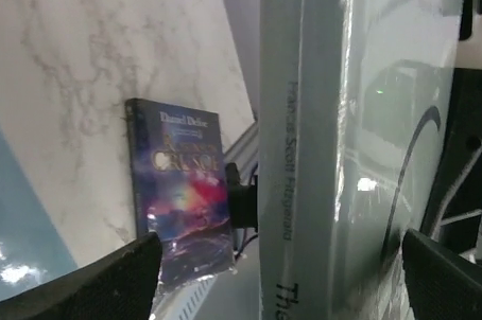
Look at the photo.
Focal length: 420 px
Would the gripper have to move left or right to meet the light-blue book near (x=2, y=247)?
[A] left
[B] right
[A] left
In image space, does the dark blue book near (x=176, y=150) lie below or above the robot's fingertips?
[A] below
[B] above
[B] above
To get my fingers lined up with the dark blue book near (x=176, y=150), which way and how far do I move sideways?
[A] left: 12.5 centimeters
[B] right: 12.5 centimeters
[A] left: 12.5 centimeters
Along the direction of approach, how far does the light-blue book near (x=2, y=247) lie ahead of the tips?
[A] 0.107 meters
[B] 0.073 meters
[B] 0.073 meters
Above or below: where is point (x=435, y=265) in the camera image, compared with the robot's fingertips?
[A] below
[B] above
[A] below
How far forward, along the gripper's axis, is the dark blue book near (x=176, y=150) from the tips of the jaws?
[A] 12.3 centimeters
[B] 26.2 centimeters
[B] 26.2 centimeters
